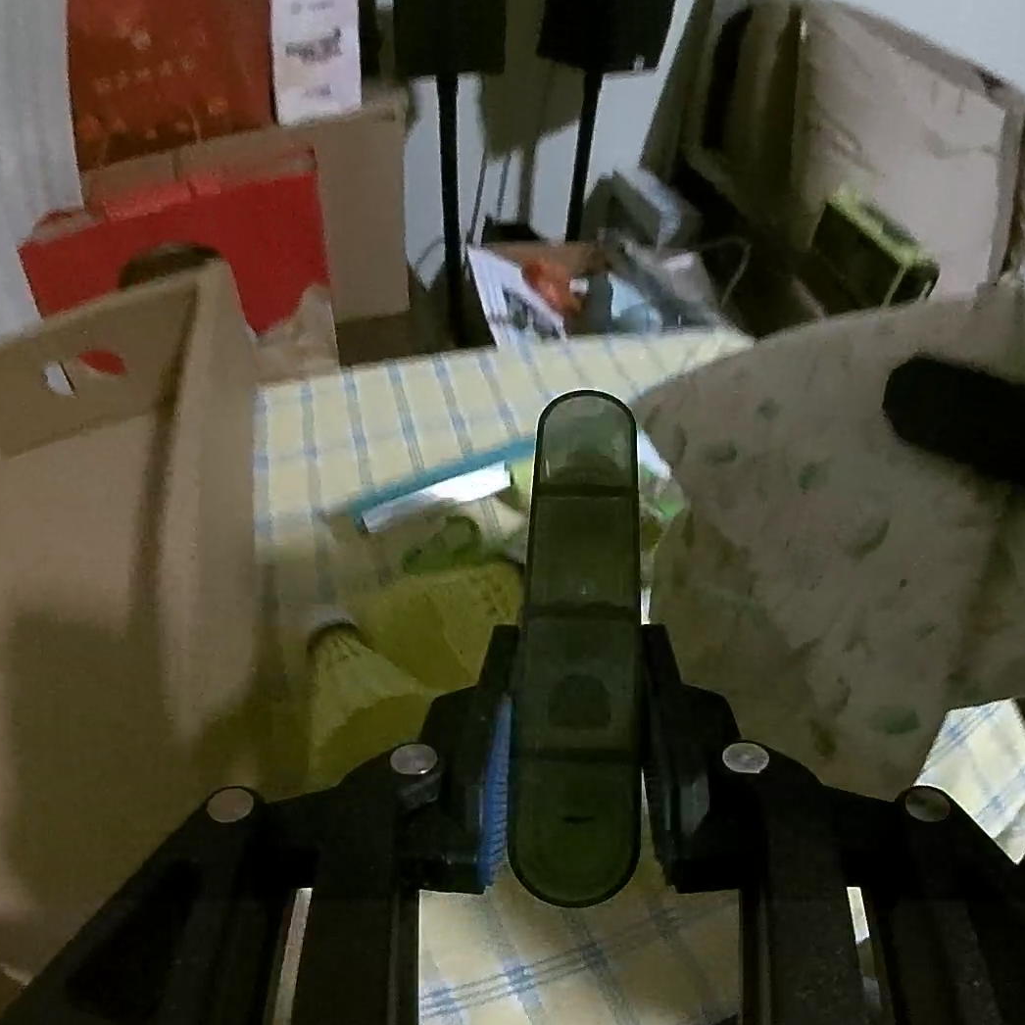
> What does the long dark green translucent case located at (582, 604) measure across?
2.2 cm
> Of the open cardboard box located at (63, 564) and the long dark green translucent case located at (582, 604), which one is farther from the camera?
the open cardboard box
